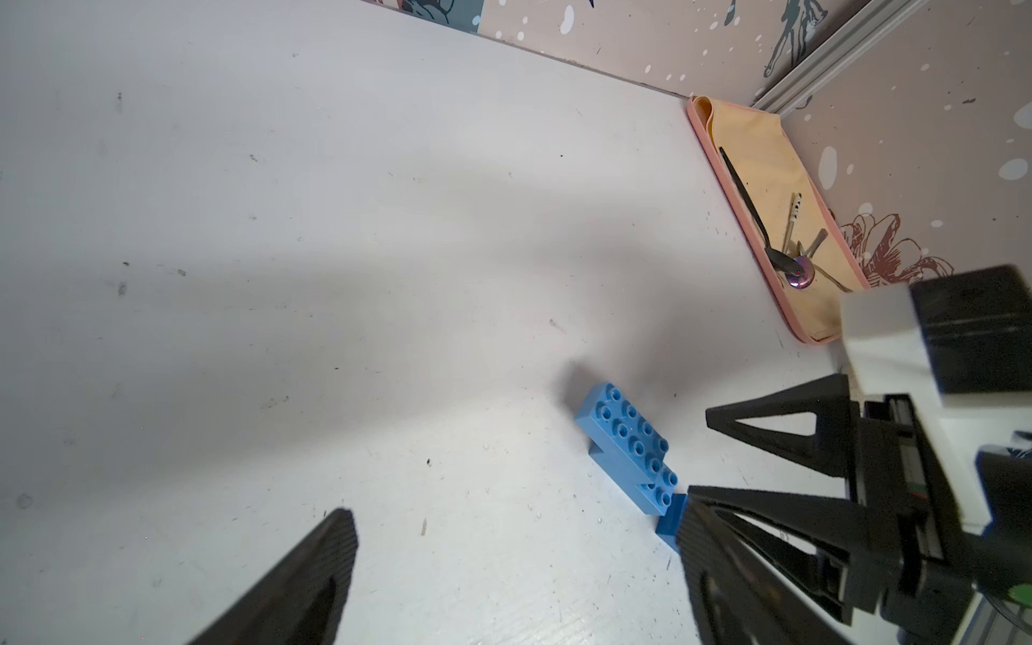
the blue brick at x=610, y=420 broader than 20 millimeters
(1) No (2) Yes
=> 2
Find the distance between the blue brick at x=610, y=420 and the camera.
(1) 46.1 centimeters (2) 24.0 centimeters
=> 2
